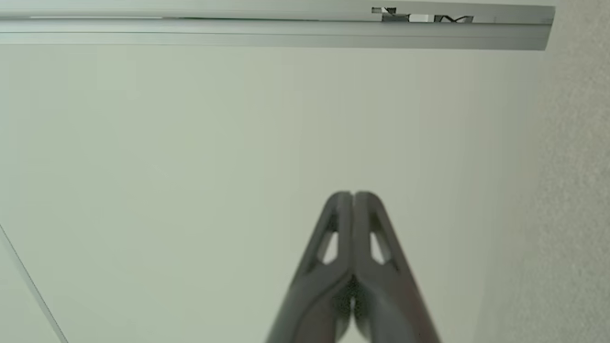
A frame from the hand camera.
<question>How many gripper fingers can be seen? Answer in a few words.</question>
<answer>Two fingers.</answer>
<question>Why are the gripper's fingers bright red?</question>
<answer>They aren't red; they're grey.</answer>
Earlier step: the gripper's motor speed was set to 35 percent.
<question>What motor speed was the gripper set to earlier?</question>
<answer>The gripper's motor speed was set to 35 percent.</answer>
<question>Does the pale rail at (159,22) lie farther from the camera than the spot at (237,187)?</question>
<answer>no</answer>
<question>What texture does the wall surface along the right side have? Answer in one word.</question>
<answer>Speckled</answer>
